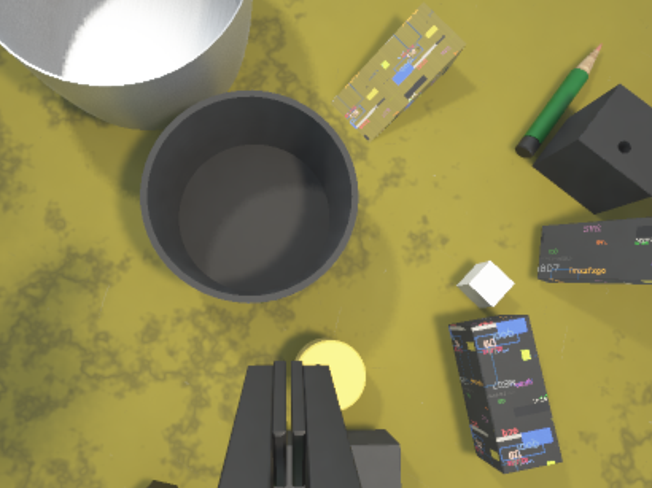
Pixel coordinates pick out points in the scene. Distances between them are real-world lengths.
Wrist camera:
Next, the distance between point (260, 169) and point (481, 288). 19.2 cm
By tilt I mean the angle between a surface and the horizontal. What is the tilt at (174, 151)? 87°
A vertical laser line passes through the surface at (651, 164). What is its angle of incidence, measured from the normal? 0°
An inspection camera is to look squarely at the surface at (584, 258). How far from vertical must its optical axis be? 59°
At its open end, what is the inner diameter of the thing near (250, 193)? 13.0 cm
